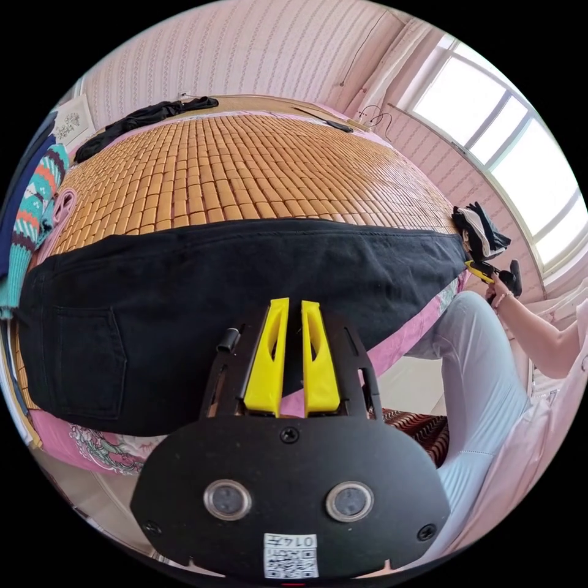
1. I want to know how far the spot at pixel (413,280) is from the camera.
284 mm.
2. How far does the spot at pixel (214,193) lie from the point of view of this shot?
264 mm.
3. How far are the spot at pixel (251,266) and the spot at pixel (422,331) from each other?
378 mm.
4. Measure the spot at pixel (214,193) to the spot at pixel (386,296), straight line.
350 mm.
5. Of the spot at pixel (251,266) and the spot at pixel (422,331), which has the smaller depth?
The spot at pixel (251,266).
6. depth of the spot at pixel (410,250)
320 mm.
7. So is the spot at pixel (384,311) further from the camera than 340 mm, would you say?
No.
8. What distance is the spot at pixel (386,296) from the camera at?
245 mm.
